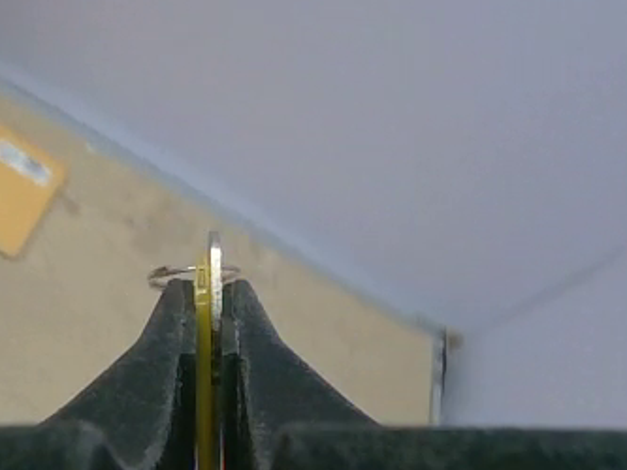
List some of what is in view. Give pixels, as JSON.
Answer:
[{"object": "pale yellow key", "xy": [204, 384]}]

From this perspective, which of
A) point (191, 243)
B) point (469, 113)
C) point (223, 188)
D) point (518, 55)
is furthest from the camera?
point (223, 188)

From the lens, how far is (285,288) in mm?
723

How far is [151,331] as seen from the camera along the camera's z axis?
11.0cm

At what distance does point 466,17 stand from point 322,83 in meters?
0.126

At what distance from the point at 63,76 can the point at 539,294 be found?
0.513 m

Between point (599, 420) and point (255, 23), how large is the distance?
43.0 cm

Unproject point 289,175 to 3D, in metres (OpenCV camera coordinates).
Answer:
(-0.025, -0.056, 0.706)

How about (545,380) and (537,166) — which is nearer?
(537,166)

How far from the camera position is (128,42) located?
2.033ft

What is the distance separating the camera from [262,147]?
0.684 meters

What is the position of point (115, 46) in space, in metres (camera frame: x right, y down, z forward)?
(-0.172, -0.165, 0.624)

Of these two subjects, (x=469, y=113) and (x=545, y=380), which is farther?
(x=545, y=380)

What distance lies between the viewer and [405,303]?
80.9 cm

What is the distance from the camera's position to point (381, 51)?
0.598 meters

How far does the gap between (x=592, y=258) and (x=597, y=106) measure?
0.583ft

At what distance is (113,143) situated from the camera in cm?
68.6

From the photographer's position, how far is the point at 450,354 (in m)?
0.840
